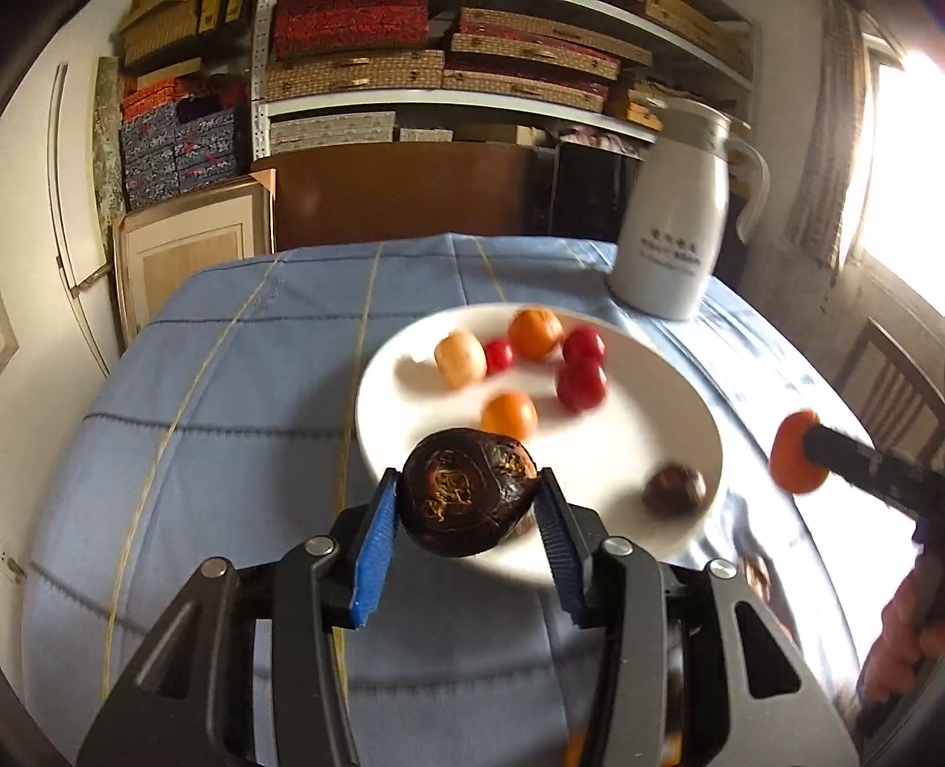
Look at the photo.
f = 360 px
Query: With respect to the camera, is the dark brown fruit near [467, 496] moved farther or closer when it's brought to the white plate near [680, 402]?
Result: farther
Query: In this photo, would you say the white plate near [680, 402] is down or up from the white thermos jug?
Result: down
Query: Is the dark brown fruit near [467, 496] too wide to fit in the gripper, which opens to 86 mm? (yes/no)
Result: no
